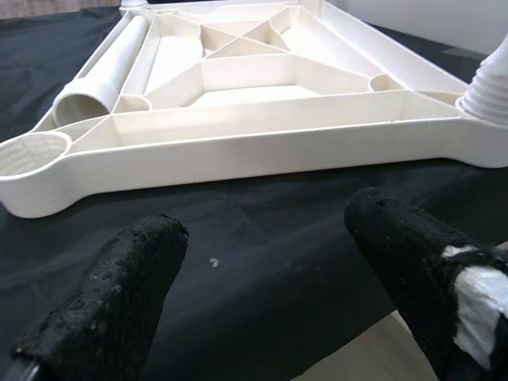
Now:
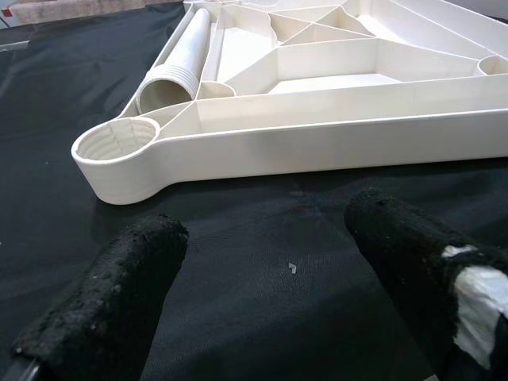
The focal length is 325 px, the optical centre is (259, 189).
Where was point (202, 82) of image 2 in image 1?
[121, 96]
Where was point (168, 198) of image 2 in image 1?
[83, 209]
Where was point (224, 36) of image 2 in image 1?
[159, 44]
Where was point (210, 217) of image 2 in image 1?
[122, 226]
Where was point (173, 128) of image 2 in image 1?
[85, 143]
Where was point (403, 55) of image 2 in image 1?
[315, 70]
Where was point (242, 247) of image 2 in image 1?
hidden
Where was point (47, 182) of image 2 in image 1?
out of view
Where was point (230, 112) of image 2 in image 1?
[147, 125]
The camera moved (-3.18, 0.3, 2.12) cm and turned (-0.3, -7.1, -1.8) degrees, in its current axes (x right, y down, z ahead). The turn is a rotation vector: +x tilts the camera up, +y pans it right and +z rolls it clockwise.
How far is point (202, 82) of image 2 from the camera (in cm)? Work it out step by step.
In image 1: (121, 96)
Lens distortion: small
With the camera's turn undone = (121, 96) rotated by (0.3, 7.1, 1.8) degrees = (169, 95)
Parallax in x = 169 - 202 = -33 px
Pixels from centre = 169 - 259 = -90 px
Depth = (focal length * move right - pixels from centre * move ahead) / parallax = (325 * (-3.18) - (-90) * 2.12) / (-33) = (-1033.5 - (-190.8)) / (-33) = -842.7 / (-33) = 25.5 cm
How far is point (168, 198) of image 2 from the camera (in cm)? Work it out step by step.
In image 1: (83, 209)
Lens distortion: small
With the camera's turn undone = (83, 209) rotated by (0.3, 7.1, 1.8) degrees = (132, 202)
Parallax in x = 132 - 168 = -36 px
Pixels from centre = 132 - 259 = -127 px
Depth = (focal length * move right - pixels from centre * move ahead) / parallax = (325 * (-3.18) - (-127) * 2.12) / (-36) = (-1033.5 - (-269.24)) / (-36) = -764.26 / (-36) = 21.2 cm
